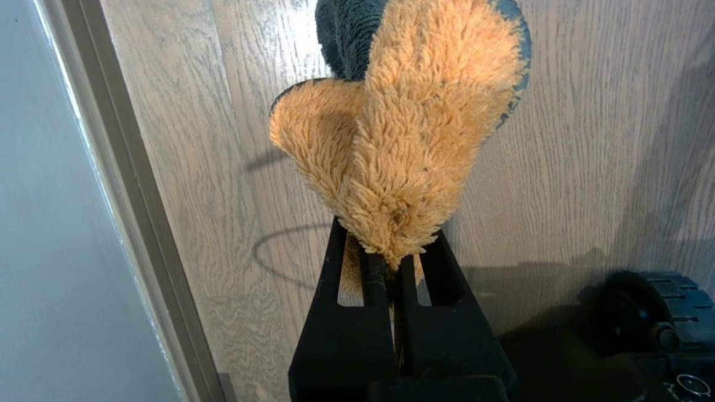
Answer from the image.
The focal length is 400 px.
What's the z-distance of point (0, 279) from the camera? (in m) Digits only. 0.292
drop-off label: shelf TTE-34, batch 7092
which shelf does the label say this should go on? shelf TTE-34
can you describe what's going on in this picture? a black gripper is pinching a fuzzy orange item with a dark backing above a wood-look floor. a pale panel with a lighter frame runs down the left side, and a dark wheel-like part pokes in at the bottom right. bright light is casting shadows across the floor.
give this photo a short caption gripper holding a fluffy orange mitt
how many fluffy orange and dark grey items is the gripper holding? it's holding one.
